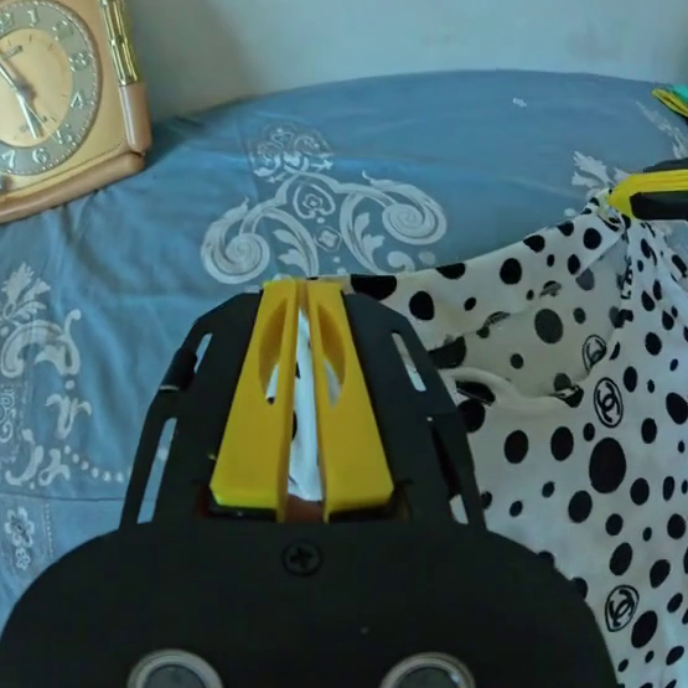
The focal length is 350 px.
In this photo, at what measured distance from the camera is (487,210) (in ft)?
1.31

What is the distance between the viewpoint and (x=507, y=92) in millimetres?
544

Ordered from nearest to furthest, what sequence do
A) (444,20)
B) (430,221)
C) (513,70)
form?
(430,221), (444,20), (513,70)

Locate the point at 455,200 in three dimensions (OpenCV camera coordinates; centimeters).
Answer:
(14.6, -17.8, 40.8)

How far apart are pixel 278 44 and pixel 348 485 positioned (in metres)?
0.72

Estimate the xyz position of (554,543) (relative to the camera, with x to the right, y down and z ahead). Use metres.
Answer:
(0.173, 0.166, 0.233)

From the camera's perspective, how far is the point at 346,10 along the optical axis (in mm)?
453

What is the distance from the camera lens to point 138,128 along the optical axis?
408 mm

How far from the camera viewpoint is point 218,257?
376mm

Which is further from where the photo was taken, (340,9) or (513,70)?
(513,70)

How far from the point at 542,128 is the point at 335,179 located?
40.6 centimetres

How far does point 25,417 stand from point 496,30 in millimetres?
1074

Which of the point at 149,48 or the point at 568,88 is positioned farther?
the point at 568,88

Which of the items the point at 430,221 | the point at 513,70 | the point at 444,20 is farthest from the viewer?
the point at 513,70

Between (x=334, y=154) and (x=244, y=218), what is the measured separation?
0.17 metres

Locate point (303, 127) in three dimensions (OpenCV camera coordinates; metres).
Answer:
(-0.061, -0.350, 0.490)

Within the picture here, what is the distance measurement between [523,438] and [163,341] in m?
0.35

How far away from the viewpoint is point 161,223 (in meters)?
0.41

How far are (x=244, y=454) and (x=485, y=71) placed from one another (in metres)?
0.88

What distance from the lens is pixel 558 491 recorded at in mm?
250

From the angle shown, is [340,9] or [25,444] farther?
[340,9]

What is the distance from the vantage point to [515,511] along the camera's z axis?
246 millimetres

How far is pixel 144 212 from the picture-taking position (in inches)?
16.38
